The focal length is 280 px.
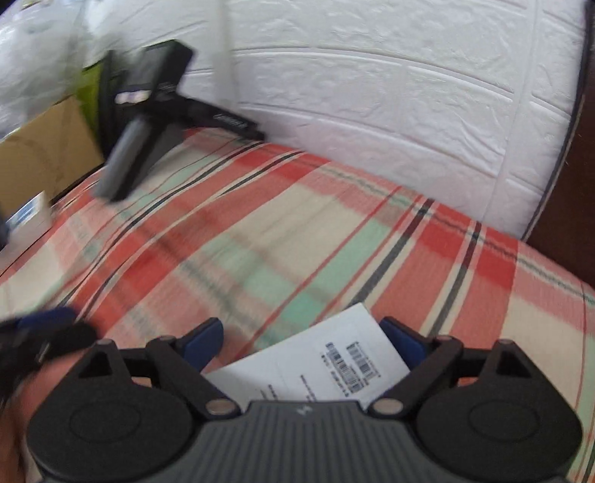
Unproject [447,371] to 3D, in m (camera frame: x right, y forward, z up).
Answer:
(0.045, 0.069, -0.039)

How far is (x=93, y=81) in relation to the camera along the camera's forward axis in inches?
15.74

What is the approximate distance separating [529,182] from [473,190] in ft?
0.182

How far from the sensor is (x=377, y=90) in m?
0.223

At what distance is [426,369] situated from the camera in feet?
0.226

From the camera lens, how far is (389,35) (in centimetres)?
18.2

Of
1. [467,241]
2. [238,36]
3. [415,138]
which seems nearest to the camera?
[467,241]

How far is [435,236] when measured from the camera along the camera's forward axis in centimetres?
19.5

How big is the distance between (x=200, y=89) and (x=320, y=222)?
30.3 centimetres

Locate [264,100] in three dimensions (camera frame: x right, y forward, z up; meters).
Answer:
(-0.040, 0.310, 0.170)

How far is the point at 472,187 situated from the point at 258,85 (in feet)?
0.854

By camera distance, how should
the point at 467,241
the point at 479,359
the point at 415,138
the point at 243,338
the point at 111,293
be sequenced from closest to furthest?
1. the point at 479,359
2. the point at 243,338
3. the point at 111,293
4. the point at 467,241
5. the point at 415,138

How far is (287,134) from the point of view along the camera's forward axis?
1.057 ft

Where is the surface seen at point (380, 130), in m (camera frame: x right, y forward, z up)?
(0.078, 0.246, 0.107)

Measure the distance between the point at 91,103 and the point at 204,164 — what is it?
0.404 m

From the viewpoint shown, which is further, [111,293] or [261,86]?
[261,86]

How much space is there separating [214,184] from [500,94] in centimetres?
25.8

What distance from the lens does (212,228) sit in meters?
0.203

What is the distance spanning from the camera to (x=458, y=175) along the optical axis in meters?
0.221

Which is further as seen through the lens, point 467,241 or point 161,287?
point 467,241

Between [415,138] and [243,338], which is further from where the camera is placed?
[415,138]

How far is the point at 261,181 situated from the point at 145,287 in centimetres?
13.5

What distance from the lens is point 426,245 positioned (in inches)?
7.39
